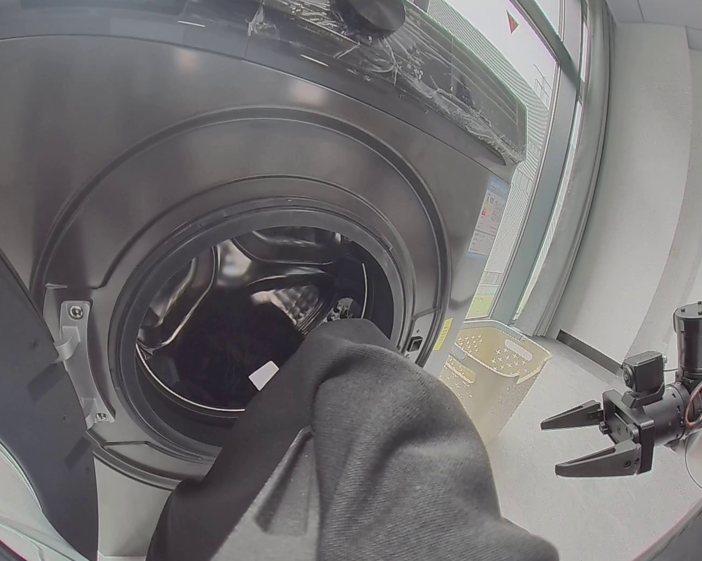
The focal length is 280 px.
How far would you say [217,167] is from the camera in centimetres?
17.1

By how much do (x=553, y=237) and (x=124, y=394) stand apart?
2273 mm

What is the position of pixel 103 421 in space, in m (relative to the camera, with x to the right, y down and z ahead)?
(-0.234, 0.136, 0.185)

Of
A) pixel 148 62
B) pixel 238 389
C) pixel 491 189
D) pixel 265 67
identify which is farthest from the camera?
pixel 238 389

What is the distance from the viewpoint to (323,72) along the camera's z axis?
0.566 ft

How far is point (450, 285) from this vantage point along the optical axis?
0.364m

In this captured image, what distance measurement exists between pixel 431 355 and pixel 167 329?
0.475 metres

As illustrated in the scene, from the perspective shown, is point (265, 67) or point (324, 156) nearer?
point (265, 67)

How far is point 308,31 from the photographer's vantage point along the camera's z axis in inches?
5.97

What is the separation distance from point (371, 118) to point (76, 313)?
279mm

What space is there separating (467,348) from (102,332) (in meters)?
0.984

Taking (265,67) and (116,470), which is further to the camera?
(116,470)

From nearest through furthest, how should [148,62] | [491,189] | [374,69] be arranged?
[148,62] < [374,69] < [491,189]

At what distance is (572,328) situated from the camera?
187.6 cm

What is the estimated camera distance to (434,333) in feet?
1.281

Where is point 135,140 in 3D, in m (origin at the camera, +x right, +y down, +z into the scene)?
(-0.133, -0.089, 0.132)

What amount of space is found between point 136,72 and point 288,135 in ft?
0.370

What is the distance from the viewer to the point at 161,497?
246mm

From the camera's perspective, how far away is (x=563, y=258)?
5.725 ft

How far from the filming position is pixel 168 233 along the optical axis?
170mm

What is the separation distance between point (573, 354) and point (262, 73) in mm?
2531

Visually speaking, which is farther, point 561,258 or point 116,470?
point 561,258

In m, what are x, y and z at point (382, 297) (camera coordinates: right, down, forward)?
(0.037, 0.020, 0.332)
